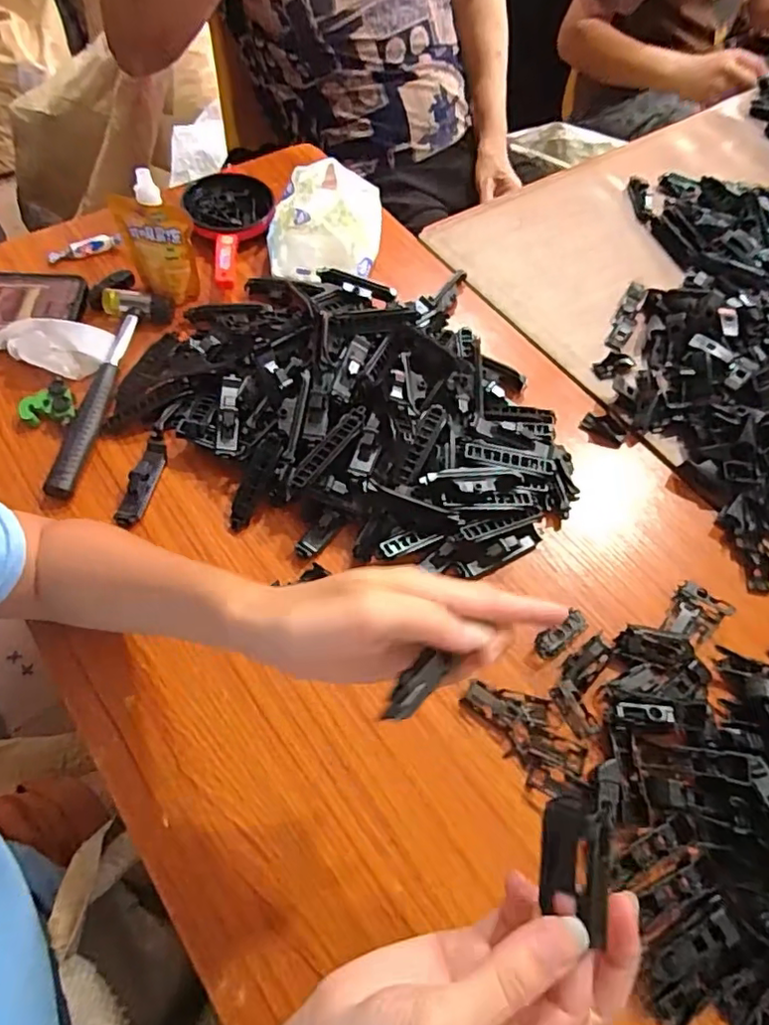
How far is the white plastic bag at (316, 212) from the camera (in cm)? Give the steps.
Endpoints: (317, 161), (317, 281)
Actual span ~ 12.2 cm
Apparent span = 281 - 161 = 120 px
Focal length ~ 580 px
Depth = focal length * actual span / apparent span = 580 * 12.2 / 120 = 59.0 cm
